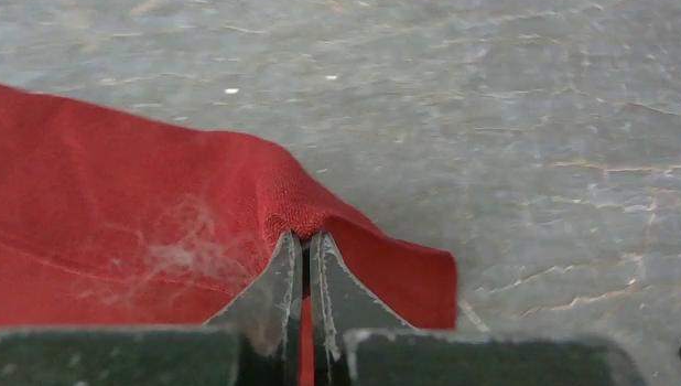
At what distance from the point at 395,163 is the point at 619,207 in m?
0.151

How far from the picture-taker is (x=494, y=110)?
0.371m

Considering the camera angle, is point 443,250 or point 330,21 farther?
point 330,21

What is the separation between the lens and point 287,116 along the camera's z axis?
16.38 inches

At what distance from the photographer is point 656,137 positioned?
33.3 cm

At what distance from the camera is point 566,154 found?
341mm

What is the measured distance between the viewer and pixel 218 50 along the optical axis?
0.480 meters

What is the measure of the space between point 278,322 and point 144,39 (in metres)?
0.525

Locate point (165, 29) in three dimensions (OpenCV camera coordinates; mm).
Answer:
(-196, -184, 520)

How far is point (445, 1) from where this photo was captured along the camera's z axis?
439mm

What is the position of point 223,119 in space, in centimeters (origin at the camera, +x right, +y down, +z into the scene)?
(-10.8, -6.7, 43.2)

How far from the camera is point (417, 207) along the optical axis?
34.7 cm

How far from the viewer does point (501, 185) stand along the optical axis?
34.1 centimetres

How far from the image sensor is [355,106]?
0.404 m

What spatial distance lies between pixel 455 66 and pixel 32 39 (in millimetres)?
525

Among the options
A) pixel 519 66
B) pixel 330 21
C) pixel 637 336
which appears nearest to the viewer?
pixel 637 336

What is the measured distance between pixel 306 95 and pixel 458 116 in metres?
0.133

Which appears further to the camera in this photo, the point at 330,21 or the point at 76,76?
the point at 76,76

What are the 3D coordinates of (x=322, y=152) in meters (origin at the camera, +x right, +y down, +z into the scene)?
(-0.015, -0.033, 0.388)

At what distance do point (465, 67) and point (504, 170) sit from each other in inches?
4.03

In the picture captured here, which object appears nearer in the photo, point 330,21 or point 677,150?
point 677,150

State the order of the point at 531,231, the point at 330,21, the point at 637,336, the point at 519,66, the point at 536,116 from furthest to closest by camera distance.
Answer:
1. the point at 330,21
2. the point at 519,66
3. the point at 536,116
4. the point at 531,231
5. the point at 637,336

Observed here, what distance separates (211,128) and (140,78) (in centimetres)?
12.4
